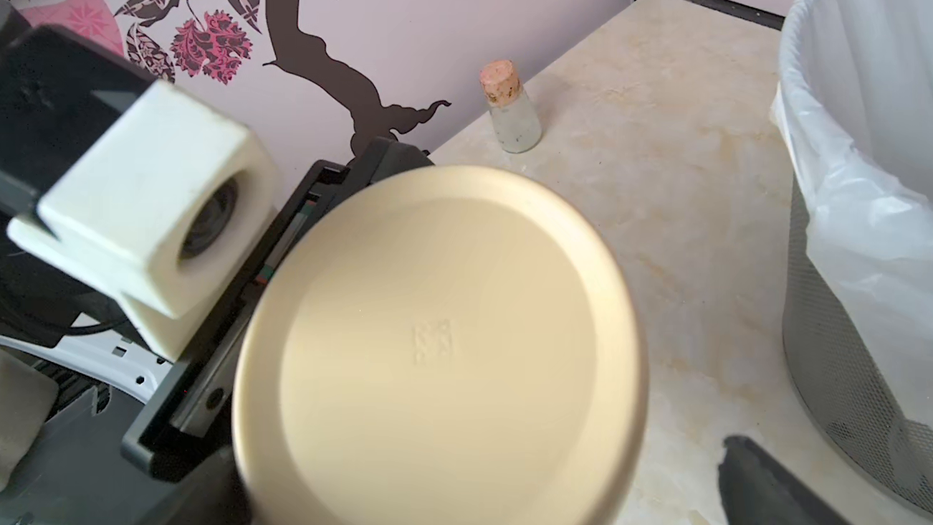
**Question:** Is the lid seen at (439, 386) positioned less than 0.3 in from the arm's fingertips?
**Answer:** No.

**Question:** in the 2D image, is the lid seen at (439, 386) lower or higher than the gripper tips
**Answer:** Higher.

